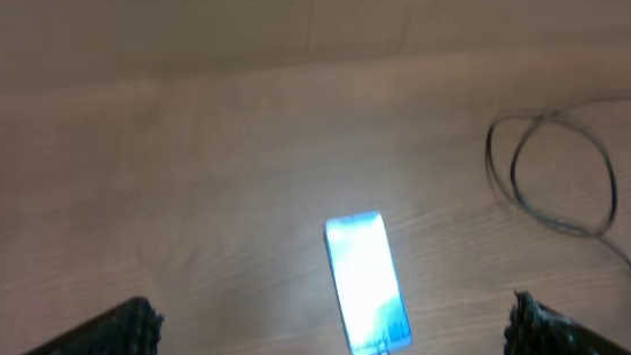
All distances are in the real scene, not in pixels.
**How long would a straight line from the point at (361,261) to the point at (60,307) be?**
0.346 metres

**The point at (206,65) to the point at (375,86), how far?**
0.248 metres

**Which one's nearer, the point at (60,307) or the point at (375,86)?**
the point at (60,307)

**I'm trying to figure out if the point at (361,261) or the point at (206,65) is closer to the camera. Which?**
the point at (361,261)

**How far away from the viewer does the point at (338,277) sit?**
0.449 metres

